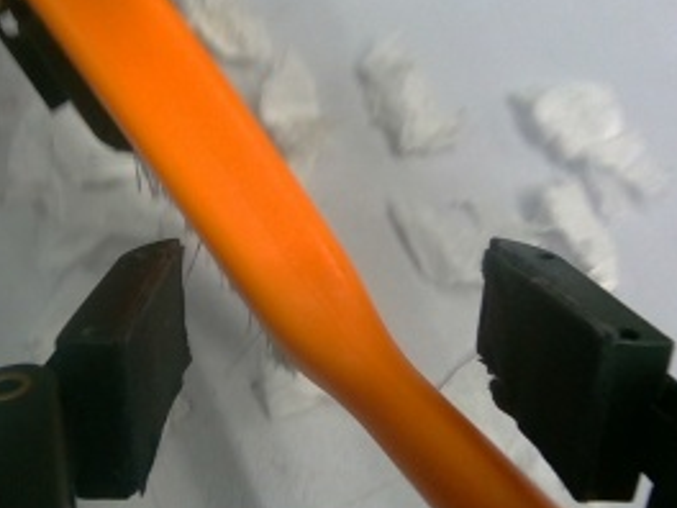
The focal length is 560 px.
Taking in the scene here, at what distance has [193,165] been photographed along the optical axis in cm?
7.6

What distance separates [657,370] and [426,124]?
18.7 centimetres

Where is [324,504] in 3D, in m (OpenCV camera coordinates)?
(-0.005, 0.085, 0.191)

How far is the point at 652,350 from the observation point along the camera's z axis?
7.2cm

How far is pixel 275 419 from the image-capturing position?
0.20m

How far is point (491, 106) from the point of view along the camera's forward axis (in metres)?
0.26

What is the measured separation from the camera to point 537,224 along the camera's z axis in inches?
9.67

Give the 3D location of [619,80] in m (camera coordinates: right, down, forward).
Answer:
(0.139, -0.087, 0.291)

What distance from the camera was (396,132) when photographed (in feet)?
0.80

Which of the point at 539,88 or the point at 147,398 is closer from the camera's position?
the point at 147,398

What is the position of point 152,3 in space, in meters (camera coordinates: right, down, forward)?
(-0.026, -0.035, 0.075)

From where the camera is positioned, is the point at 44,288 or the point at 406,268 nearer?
the point at 44,288

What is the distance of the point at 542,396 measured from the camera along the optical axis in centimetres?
8.6

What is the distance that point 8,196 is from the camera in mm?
192

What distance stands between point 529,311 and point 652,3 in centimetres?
30.4

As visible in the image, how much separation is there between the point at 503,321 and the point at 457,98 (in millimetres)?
186

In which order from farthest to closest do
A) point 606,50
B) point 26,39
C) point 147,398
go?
point 606,50, point 26,39, point 147,398

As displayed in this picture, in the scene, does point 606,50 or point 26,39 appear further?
point 606,50

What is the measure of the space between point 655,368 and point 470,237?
16.7 centimetres

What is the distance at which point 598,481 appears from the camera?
0.08 metres

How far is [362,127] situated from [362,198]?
3.4 centimetres

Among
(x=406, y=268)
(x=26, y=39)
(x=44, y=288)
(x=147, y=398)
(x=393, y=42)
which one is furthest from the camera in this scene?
(x=393, y=42)

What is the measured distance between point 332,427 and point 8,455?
6.11 inches
